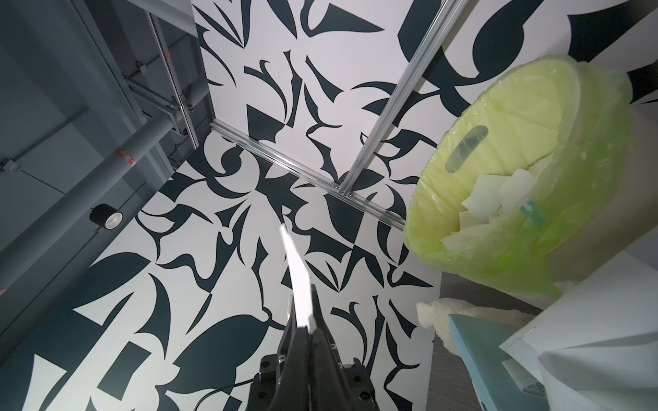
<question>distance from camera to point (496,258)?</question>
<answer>225 mm</answer>
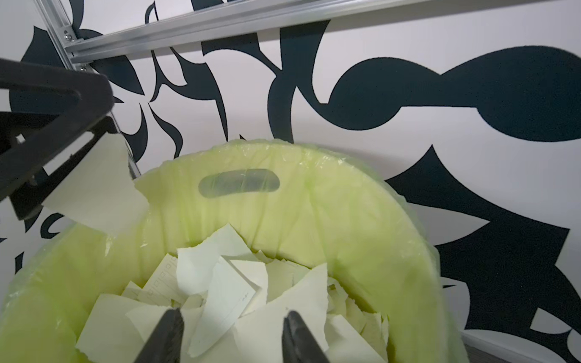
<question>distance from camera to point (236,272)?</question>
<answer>289 mm</answer>
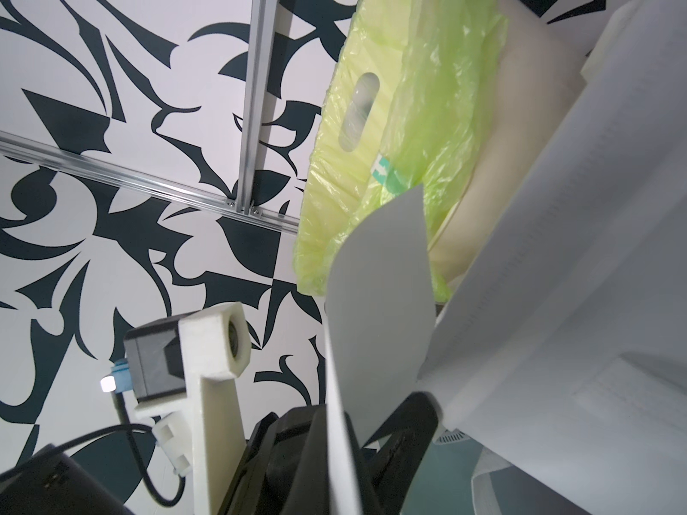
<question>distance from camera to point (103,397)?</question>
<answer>509 mm</answer>
